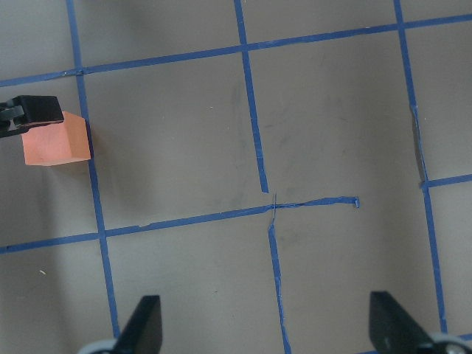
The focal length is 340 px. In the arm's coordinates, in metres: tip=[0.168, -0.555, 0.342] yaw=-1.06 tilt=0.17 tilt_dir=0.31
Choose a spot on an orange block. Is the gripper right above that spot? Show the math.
Orange block: at (53, 144)
Where the gripper would land: (240, 231)
Error right in the picture ≈ -0.239 m
Error up in the picture ≈ 0.122 m
Picture right, in the arm's axes = (cos(yaw), sin(yaw)) = (cos(-1.06), sin(-1.06)) = (0.489, -0.872)
Picture up, in the arm's axes = (-sin(yaw), cos(yaw)) = (0.872, 0.489)
Move = error right × picture right + error up × picture up = -0.239 × (0.489, -0.872) + 0.122 × (0.872, 0.489) = (-0.010, 0.268) m
Goal = tip + move = (0.168, -0.555) + (-0.010, 0.268) = (0.158, -0.287) m
Distance to move = √((-0.010)² + 0.268²) = 0.268 m
Lined up (within 0.02 m)? 0.268 ≥ 0.02, so no
